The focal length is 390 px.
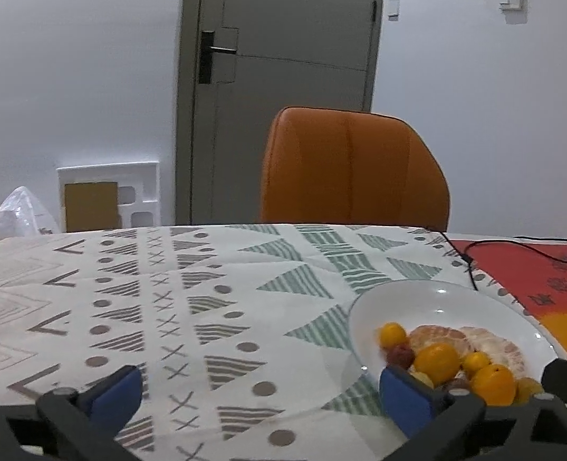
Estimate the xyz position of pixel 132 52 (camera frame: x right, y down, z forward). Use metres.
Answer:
(-0.609, -0.756, 1.430)

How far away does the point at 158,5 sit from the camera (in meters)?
1.381

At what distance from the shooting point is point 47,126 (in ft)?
4.696

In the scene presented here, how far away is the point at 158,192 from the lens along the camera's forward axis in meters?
1.663

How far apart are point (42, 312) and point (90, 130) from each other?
1.408 m

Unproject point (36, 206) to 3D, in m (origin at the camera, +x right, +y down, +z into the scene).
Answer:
(-1.013, -0.128, 1.393)

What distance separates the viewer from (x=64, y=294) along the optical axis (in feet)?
1.171

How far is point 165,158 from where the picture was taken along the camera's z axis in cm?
164.1

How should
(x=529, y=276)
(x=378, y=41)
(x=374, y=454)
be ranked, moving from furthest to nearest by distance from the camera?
(x=378, y=41) → (x=529, y=276) → (x=374, y=454)

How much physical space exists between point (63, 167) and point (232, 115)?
0.776 meters

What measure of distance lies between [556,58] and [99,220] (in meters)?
1.777

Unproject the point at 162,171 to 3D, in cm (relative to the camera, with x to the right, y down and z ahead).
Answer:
(-52.3, -26.7, 165.3)

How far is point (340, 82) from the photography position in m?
1.721

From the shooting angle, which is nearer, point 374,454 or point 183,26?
point 374,454

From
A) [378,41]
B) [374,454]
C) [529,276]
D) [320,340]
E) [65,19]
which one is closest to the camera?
[374,454]

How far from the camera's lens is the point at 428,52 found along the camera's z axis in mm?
1344

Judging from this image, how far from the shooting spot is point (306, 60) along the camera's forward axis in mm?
1641

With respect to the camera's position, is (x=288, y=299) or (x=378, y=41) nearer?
(x=288, y=299)

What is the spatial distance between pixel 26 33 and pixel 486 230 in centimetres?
191.3

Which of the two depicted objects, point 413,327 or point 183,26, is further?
point 183,26

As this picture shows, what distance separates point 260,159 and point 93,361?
154.9 centimetres

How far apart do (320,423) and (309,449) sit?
25mm

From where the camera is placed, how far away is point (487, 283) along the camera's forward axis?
457mm
